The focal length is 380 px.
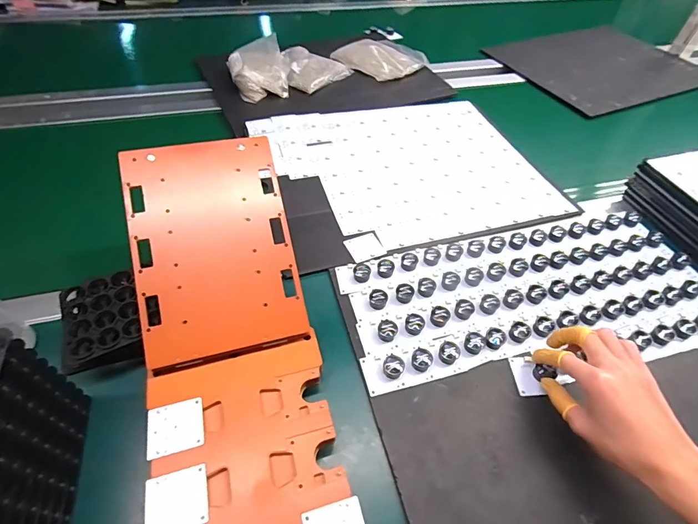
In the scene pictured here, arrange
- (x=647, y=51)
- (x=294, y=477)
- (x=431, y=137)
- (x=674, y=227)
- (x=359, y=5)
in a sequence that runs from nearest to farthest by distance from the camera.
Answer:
1. (x=294, y=477)
2. (x=674, y=227)
3. (x=431, y=137)
4. (x=647, y=51)
5. (x=359, y=5)

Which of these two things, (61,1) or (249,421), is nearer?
(249,421)

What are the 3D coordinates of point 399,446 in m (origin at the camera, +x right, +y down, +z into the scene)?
(0.050, 0.182, 0.378)

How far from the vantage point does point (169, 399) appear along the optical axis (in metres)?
0.364

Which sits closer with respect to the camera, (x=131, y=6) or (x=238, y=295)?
(x=238, y=295)

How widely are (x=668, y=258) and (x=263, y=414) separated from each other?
0.584 metres

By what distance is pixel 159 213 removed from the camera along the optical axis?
40.4 cm

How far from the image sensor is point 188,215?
0.412 metres

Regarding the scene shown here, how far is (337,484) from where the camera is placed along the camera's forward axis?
12.98 inches

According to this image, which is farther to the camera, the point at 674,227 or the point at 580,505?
the point at 674,227

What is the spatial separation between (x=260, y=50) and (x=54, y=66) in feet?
2.297

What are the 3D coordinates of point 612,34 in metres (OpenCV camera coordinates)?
(0.752, -0.649, 1.094)

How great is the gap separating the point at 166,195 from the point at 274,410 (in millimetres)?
250

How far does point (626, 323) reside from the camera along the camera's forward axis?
474 mm

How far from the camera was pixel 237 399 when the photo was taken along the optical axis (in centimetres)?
37.1

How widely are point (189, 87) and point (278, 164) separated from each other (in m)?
0.348

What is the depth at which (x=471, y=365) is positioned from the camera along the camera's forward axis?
0.432 meters

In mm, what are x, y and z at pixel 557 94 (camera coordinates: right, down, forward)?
(465, -373, 854)

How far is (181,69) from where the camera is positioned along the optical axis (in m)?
1.221

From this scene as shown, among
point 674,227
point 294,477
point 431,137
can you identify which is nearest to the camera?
point 294,477

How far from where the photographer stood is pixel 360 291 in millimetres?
489

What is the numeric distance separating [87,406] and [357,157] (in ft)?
1.698

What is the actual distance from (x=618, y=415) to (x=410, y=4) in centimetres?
131.5
